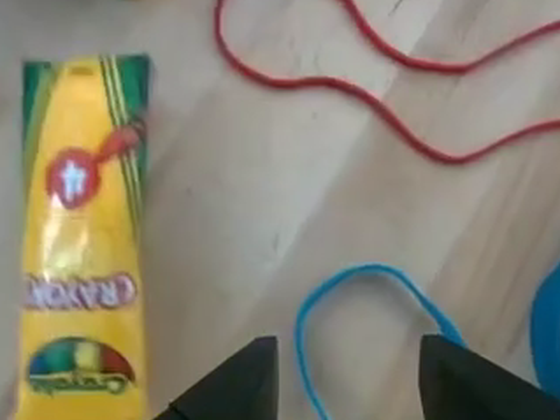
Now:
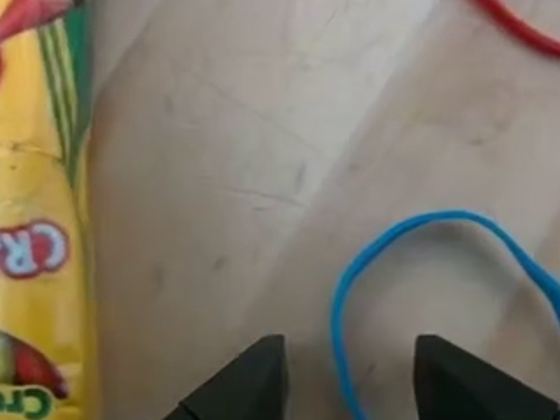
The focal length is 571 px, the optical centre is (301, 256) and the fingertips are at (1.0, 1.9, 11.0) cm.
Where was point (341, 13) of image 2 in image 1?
[302, 134]
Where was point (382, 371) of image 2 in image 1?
[328, 368]
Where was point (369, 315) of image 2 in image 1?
[319, 332]
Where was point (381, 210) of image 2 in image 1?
[328, 263]
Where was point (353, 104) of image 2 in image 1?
[310, 194]
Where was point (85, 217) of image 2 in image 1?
[142, 268]
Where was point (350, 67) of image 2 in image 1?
[307, 170]
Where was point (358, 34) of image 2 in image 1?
[313, 148]
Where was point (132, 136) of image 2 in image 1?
[167, 214]
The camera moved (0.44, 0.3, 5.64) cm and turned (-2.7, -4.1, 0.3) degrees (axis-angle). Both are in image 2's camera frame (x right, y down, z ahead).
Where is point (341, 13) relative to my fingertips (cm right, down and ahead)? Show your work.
Match in image 1: (302, 134)
Lens distortion: small
Corrected for the turn = (302, 134) rotated by (2.7, 4.1, -0.3) degrees = (342, 105)
Shift in y = 105 - 13 = 92 px
Pixels from centre = 105 - 256 = -151 px
Depth = (focal length * move down - pixels from centre * move ahead) / shift = (571 * 0.3 - (-151) * 5.64) / 92 = (171.3 - (-851.64)) / 92 = 1022.94 / 92 = 11.1 cm
Right of the camera = (x - centre x) * depth / focal length = (341 - 301) * 11.1 / 571 = 0.8 cm
Down from the camera = (y - centre y) * depth / focal length = (13 - 256) * 11.1 / 571 = -4.7 cm
From the fingertips = (right, down, depth) - fingertips = (0.8, -4.7, 11.1) - (1.0, 1.9, 11.0) = (-0.2, -6.6, 0.1) cm
Is that point where the fingertips would close? no
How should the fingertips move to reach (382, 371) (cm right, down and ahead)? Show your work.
Match in image 1: (328, 368)
Lens distortion: small
Corrected for the turn = (328, 368) rotated by (2.7, 4.1, -0.3) degrees = (369, 341)
Shift in y = 341 - 371 = -30 px
Pixels from centre = 341 - 256 = 85 px
Depth = (focal length * move down - pixels from centre * move ahead) / shift = (571 * 0.3 - 85 * 5.64) / (-30) = (171.3 - 479.4) / (-30) = -308.1 / (-30) = 10.3 cm
Right of the camera = (x - centre x) * depth / focal length = (382 - 301) * 10.3 / 571 = 1.5 cm
Down from the camera = (y - centre y) * depth / focal length = (371 - 256) * 10.3 / 571 = 2.1 cm
From the fingertips = (right, down, depth) - fingertips = (1.5, 2.1, 10.3) - (1.0, 1.9, 11.0) = (0.5, 0.2, -0.7) cm
Is that point where the fingertips would close? yes
